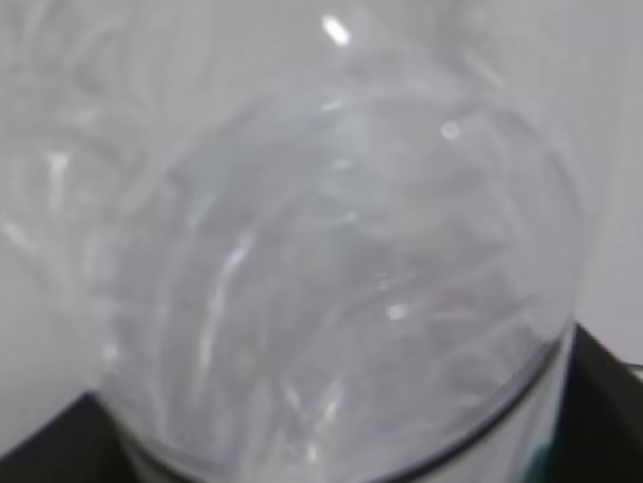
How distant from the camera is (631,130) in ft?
1.06

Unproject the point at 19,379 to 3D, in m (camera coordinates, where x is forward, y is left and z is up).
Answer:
(0.226, 0.085, -0.038)

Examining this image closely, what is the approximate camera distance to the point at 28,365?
22.8 centimetres

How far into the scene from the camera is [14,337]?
0.736 ft

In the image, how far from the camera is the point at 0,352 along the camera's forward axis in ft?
0.73

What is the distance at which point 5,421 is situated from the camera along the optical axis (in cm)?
22.3

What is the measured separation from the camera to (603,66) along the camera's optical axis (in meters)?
0.32

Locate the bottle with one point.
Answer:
(304,156)

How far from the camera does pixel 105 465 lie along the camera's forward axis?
0.08 m

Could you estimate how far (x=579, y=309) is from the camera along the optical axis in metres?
0.35
